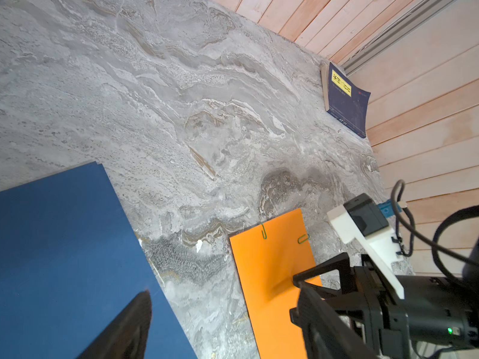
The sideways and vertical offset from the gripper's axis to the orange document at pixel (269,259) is 0.059 m right and 0.120 m down.
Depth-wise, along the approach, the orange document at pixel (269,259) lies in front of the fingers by 0.136 m.
